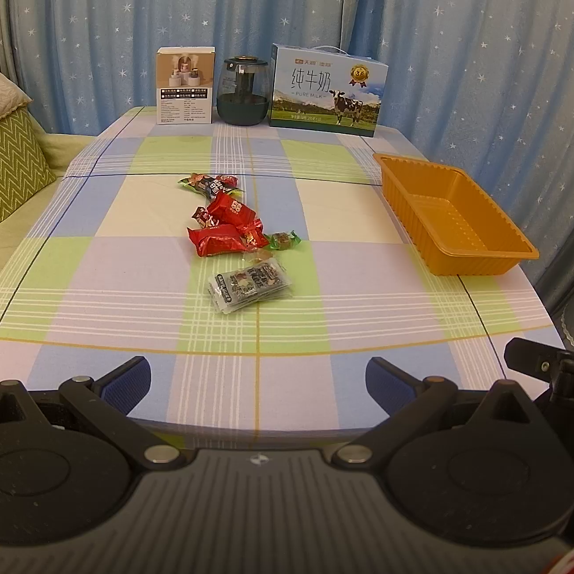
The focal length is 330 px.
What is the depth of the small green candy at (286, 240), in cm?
43.6
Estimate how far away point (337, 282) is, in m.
0.388
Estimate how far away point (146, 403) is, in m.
0.263
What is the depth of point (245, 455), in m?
0.060
